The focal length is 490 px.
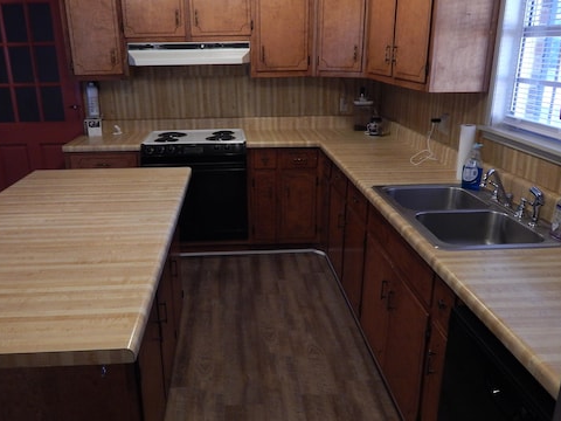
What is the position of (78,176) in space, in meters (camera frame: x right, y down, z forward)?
(-1.06, -0.18, 2.50)

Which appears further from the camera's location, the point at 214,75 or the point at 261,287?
the point at 214,75

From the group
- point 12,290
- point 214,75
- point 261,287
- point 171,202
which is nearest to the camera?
point 12,290

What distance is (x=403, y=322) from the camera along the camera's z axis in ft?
6.39

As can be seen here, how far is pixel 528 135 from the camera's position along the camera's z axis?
223 centimetres

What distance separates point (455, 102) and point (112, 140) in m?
2.41

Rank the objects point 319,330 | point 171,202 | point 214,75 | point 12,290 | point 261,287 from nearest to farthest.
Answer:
point 12,290, point 171,202, point 319,330, point 261,287, point 214,75

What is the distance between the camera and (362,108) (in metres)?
4.17

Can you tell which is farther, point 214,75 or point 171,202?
point 214,75

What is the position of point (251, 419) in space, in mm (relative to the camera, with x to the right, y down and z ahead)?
(-127, 915, 2131)

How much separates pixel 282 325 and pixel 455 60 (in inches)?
66.8

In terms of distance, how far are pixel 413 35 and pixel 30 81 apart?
2972mm

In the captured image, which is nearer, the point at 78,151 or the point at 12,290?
the point at 12,290

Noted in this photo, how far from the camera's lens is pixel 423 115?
3258mm

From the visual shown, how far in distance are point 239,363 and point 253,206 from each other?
148cm

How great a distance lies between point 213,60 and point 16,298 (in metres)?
2.68

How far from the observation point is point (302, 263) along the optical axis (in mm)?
3730

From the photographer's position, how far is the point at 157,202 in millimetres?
2052

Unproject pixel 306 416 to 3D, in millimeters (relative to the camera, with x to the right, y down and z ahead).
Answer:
(114, 908, 2153)

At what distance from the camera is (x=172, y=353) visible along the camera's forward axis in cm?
230

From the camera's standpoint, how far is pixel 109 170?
2616 mm

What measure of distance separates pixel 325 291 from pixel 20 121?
282 cm

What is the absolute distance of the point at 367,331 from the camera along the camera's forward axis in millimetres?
2504
